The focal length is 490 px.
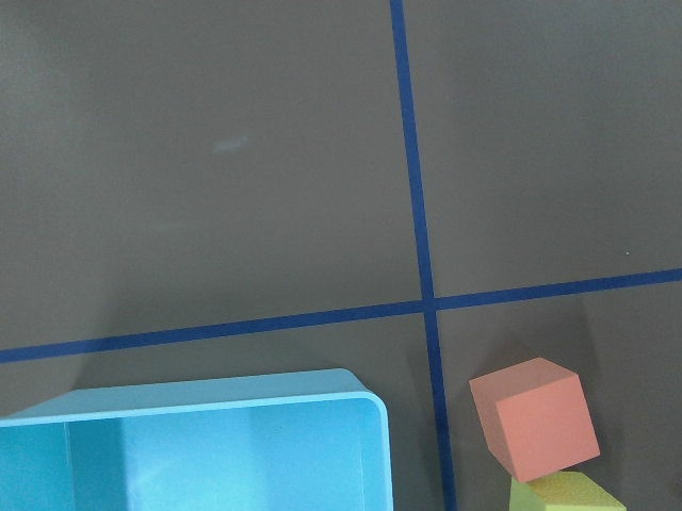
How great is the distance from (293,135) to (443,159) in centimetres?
12.2

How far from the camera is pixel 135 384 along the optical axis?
38.7 cm

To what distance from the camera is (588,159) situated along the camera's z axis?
409mm

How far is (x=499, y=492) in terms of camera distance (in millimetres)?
408

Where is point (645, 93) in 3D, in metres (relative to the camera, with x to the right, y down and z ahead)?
(0.254, -0.138, 0.411)

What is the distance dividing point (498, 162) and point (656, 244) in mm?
152

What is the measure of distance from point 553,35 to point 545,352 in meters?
0.262

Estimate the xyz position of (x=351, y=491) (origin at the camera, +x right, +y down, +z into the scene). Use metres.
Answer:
(0.008, 0.187, 0.396)

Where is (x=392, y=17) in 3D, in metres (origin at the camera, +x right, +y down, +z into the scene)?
(0.041, -0.193, 0.397)

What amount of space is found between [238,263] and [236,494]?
0.597ft

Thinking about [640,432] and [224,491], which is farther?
[640,432]

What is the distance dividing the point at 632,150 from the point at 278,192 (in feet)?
0.968

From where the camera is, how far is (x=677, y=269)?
1.361ft

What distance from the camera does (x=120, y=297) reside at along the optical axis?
1.265 ft

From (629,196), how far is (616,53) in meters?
0.119

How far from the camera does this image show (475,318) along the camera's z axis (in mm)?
404

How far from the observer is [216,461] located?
1.272 feet

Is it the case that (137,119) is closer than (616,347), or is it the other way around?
(137,119)

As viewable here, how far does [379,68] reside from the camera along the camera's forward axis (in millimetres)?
396

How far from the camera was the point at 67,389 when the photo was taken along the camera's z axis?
0.384 meters
